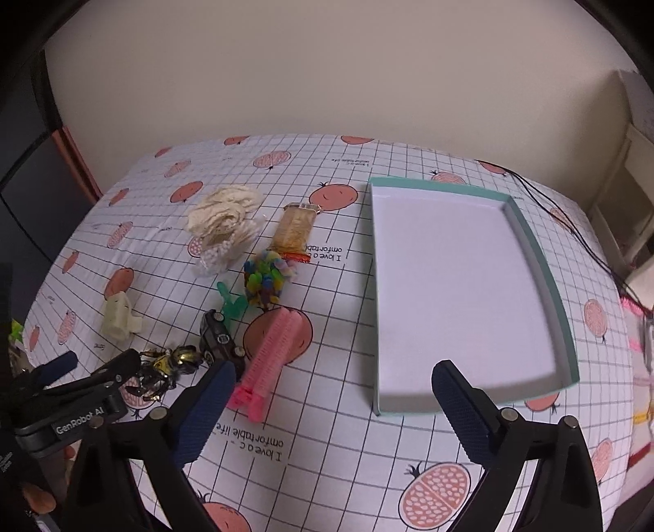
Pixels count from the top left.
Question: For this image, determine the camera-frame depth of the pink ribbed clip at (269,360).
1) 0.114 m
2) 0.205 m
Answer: 2

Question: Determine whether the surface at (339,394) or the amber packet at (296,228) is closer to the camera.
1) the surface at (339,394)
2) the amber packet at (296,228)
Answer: 1

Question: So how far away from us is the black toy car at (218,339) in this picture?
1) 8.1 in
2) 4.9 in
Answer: 1

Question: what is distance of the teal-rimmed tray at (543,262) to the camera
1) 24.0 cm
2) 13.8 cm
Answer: 1

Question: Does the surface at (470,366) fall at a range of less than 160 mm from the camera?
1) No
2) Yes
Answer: 1

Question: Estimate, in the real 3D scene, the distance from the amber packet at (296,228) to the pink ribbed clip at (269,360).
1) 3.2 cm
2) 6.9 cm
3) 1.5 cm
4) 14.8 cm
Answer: 4

